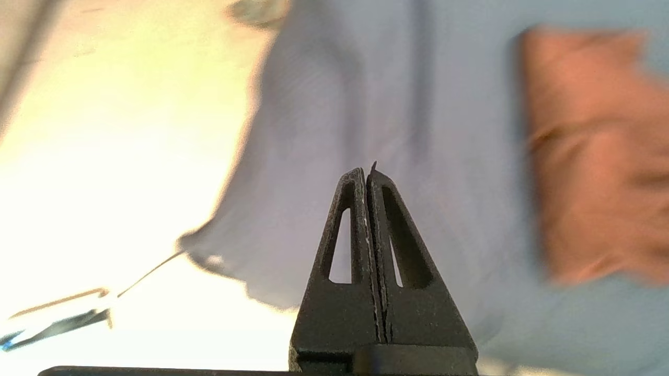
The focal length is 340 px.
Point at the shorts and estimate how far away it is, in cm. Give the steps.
Position in the image: (595, 156)
Edges: (593, 31), (593, 279)
Apparent size = 279 − 31 = 248 px
True size ≈ 28.2 cm
Distance from the camera = focal length × true size / apparent size = 340 × 28.2 / 248 = 38.7 cm
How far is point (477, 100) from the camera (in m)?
0.385
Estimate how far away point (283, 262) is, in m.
0.350
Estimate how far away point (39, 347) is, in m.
0.839
